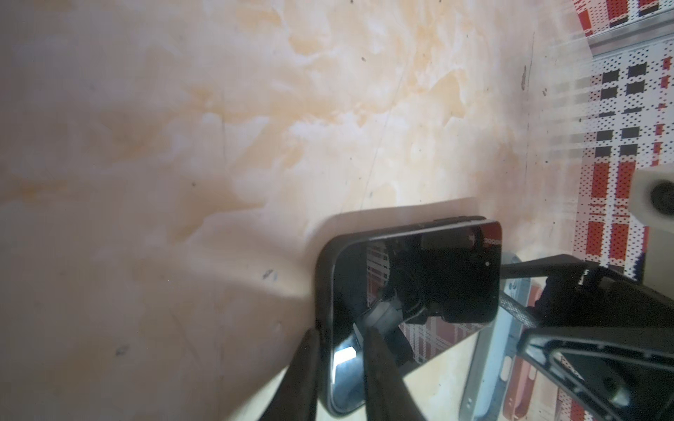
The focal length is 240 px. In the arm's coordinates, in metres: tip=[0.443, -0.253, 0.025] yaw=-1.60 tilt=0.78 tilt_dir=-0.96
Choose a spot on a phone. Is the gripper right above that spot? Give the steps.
Phone: pixel (408, 281)
Where the gripper would land: (335, 341)
Gap right in the picture: about 0.045 m
Gap up in the picture: about 0.015 m
Picture right, in the arm's axes = (cos(yaw), sin(yaw)) = (cos(-1.60), sin(-1.60)) = (-0.029, -1.000)
Picture up, in the arm's axes = (-sin(yaw), cos(yaw)) = (1.000, -0.029)
Move = gap right * picture right + gap up * picture up = 0.045 * (-0.029, -1.000) + 0.015 * (1.000, -0.029) = (0.014, -0.045) m
New position = tip + move = (0.443, -0.253) + (0.014, -0.045) = (0.457, -0.298) m
Distance to move = sqrt(0.014^2 + (-0.045)^2) = 0.047 m
Lined up (within 0.02 m)? 0.047 >= 0.02, so no
